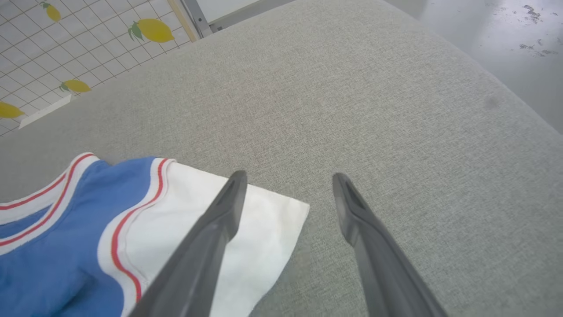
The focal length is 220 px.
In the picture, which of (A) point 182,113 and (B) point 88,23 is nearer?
(A) point 182,113

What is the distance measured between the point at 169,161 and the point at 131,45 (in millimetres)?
726

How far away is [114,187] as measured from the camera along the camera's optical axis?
18.5 cm

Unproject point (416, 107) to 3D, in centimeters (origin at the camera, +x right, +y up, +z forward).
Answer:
(12.0, 4.4, 19.2)

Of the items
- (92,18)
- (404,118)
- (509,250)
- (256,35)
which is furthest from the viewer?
(92,18)

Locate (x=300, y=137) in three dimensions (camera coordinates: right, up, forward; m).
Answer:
(0.016, 0.017, 0.191)

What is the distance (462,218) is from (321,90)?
0.154 meters

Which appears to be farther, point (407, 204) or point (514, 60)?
point (514, 60)

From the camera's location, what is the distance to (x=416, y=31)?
0.245 metres

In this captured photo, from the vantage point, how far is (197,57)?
285mm

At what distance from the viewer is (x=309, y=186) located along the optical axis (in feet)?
0.550

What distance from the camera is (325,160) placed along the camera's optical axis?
0.177m

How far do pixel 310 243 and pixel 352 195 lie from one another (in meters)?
0.075

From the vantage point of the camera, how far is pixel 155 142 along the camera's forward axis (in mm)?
212

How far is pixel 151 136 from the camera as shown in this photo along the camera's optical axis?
21.8 cm

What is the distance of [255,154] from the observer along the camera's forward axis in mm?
188

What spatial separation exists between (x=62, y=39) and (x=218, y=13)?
1.736 feet

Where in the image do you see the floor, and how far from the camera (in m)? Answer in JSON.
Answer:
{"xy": [506, 40], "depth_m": 0.660}
